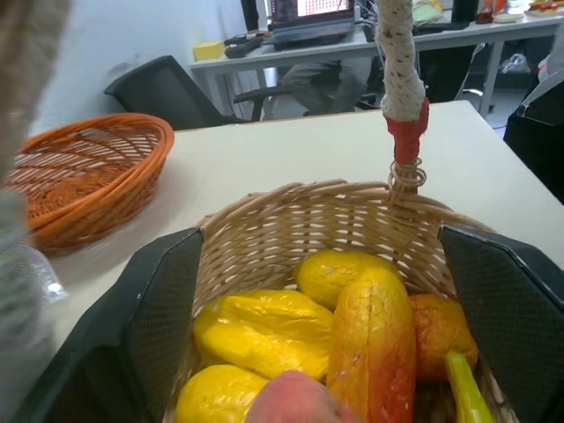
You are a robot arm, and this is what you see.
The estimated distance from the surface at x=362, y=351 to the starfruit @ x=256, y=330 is 6.6 centimeters.
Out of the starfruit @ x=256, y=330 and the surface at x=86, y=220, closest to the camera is the starfruit @ x=256, y=330.
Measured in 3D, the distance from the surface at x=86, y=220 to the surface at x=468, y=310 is 36.1 centimeters.
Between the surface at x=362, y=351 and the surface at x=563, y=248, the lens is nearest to the surface at x=362, y=351.
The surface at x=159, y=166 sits 42.0 centimeters from the camera.
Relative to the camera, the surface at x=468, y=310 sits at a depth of 8.8 centimeters.
